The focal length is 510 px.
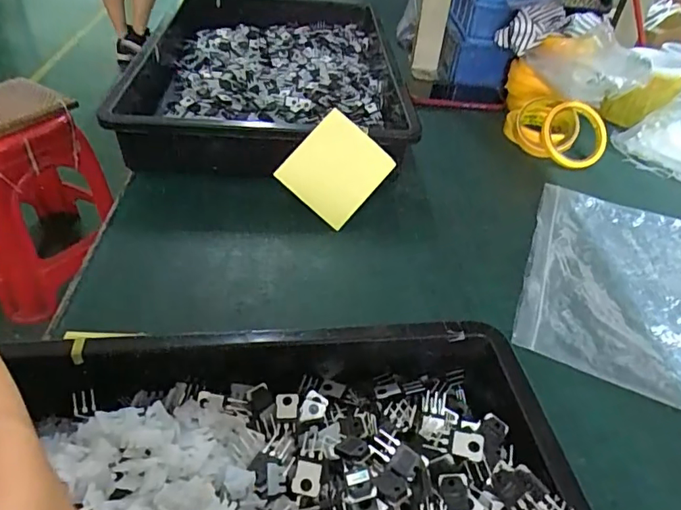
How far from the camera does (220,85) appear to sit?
746 mm

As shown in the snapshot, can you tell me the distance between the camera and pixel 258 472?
28.2 centimetres

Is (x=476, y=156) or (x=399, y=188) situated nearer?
(x=399, y=188)

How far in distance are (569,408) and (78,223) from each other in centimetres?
161.7

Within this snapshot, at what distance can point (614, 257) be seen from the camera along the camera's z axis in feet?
1.896

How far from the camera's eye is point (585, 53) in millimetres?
788

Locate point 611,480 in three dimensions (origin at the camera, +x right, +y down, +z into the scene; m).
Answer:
(0.194, 0.162, 0.366)

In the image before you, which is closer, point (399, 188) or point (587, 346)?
point (587, 346)

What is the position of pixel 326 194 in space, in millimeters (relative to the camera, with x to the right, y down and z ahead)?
(-15, -67, 567)

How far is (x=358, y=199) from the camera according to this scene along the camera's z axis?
0.567 metres

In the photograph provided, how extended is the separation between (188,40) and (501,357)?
2.662ft

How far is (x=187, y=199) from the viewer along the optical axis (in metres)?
0.606

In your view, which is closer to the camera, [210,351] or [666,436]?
[210,351]

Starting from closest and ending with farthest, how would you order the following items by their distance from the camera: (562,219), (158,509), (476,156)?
(158,509), (562,219), (476,156)

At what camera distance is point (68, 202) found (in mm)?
1582

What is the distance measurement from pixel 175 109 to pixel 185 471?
0.571 meters

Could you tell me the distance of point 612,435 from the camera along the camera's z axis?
0.394m

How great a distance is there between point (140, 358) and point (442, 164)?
0.468 metres

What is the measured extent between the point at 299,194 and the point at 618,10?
78.7 centimetres

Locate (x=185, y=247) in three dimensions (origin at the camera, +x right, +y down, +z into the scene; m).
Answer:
(-0.160, -0.008, 0.529)

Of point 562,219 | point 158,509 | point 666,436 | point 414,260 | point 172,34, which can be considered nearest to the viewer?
point 158,509

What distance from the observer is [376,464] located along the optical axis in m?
0.295

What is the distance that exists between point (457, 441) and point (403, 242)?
28.1 cm
